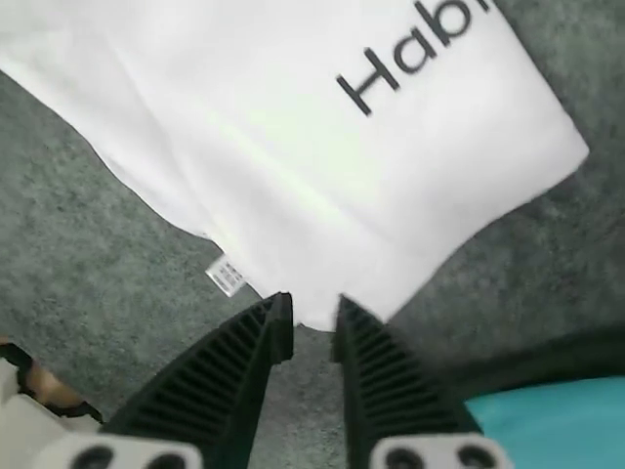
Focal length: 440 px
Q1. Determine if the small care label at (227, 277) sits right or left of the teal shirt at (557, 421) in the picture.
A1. Left.

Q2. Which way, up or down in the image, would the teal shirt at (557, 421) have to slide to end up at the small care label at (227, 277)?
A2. Up.

